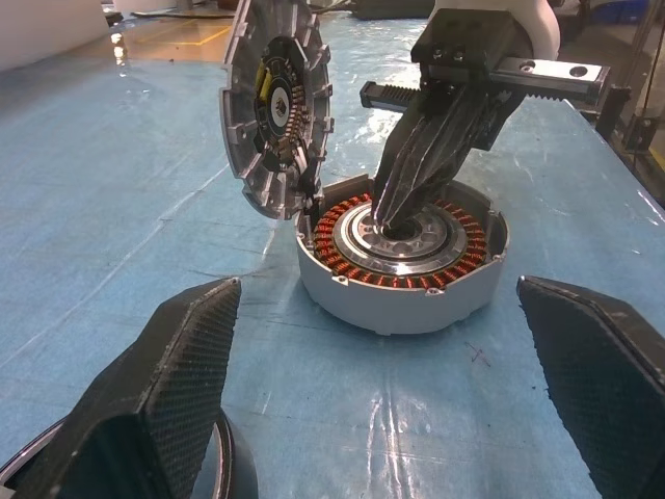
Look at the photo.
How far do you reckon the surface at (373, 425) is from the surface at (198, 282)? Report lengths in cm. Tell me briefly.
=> Best guess: 11.3 cm.
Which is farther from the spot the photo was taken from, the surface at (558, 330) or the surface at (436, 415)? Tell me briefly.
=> The surface at (436, 415), I'd say.
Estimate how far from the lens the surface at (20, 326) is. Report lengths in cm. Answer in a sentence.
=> The depth is 18.7 cm.
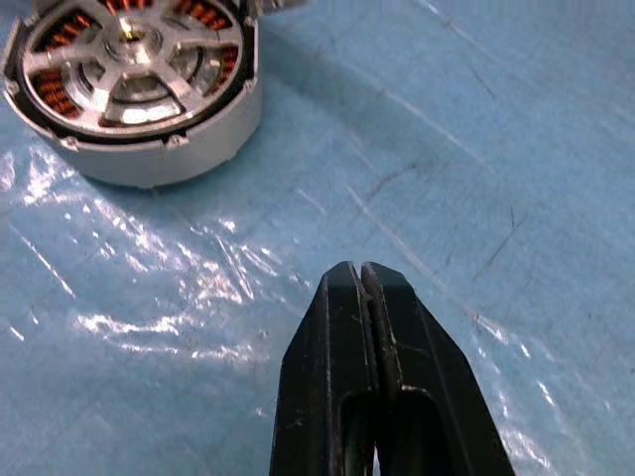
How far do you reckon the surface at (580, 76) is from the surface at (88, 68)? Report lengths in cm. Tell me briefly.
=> Best guess: 22.9 cm.
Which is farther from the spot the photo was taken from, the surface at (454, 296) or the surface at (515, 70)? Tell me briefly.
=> The surface at (515, 70), I'd say.
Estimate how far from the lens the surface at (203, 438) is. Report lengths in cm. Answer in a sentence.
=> The depth is 12.5 cm.
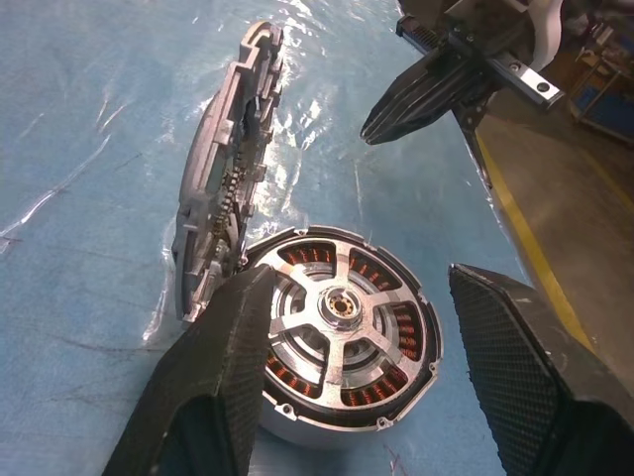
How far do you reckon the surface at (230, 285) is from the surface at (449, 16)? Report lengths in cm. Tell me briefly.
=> Best guess: 20.8 cm.
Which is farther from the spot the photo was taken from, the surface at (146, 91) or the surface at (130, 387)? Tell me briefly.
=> The surface at (146, 91), I'd say.
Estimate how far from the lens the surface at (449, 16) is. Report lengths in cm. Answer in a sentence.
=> The depth is 21.5 cm.
